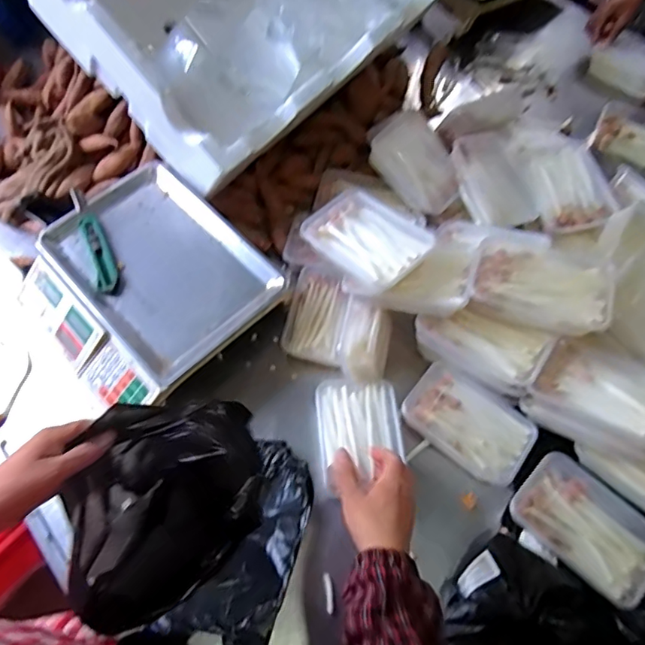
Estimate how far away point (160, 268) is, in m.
0.775
